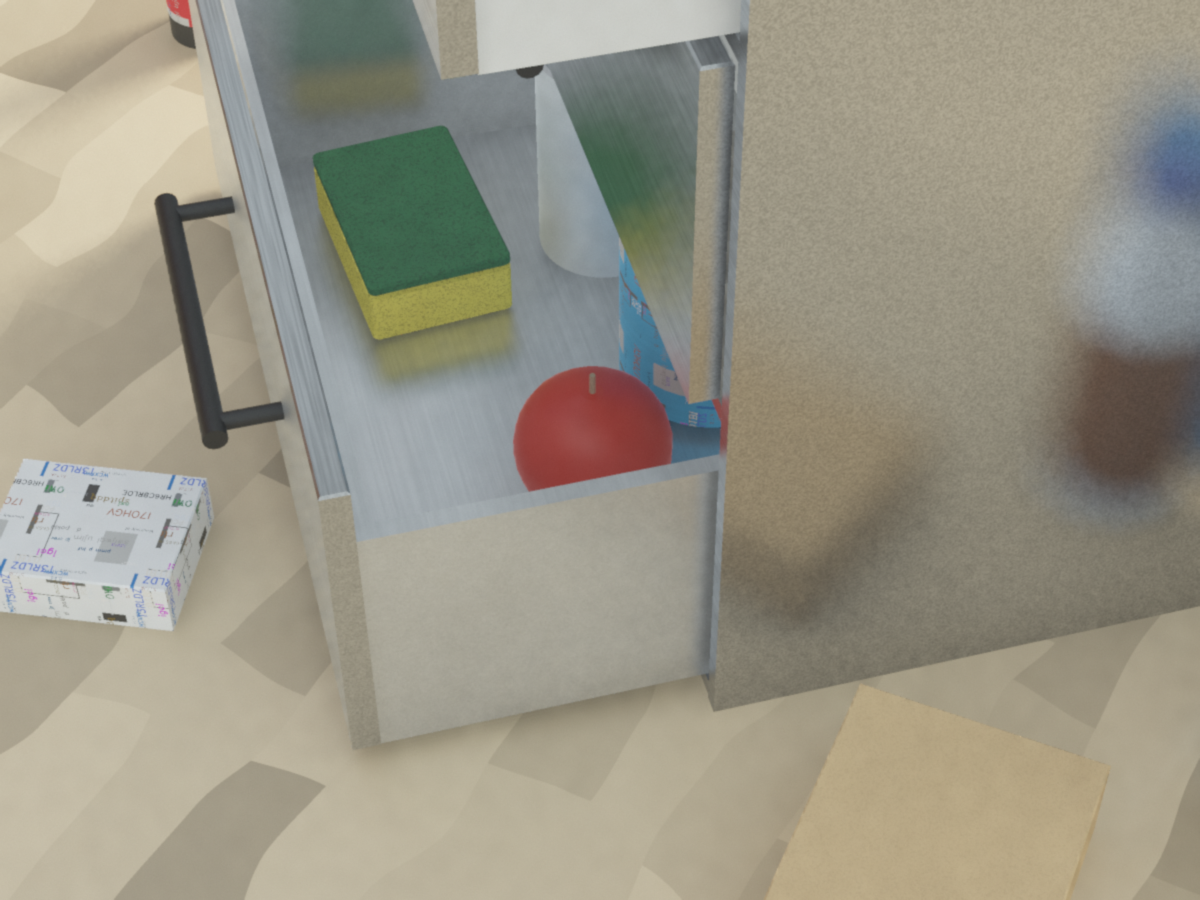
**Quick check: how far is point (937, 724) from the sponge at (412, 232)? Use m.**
0.370

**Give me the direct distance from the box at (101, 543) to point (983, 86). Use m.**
0.447

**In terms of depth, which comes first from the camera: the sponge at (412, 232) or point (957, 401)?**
point (957, 401)

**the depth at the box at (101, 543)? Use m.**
0.989

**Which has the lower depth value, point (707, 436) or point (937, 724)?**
point (937, 724)

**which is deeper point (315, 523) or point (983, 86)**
point (315, 523)

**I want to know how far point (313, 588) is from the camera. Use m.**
1.007

